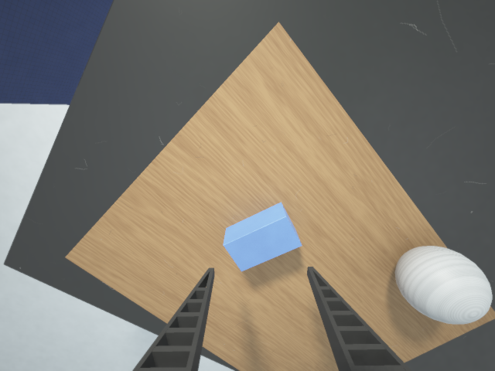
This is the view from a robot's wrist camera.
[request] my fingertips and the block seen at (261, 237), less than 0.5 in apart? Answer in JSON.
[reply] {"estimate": false}
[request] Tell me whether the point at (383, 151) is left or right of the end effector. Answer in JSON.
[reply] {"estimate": "right"}
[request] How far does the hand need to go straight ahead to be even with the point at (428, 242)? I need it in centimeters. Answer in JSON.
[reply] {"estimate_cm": 5.4}
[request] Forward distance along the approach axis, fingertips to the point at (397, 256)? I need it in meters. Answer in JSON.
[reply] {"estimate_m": 0.054}
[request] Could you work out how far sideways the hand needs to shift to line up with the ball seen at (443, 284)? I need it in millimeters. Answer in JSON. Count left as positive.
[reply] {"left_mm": -152}
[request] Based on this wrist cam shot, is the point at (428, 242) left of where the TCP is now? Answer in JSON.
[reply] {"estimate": false}
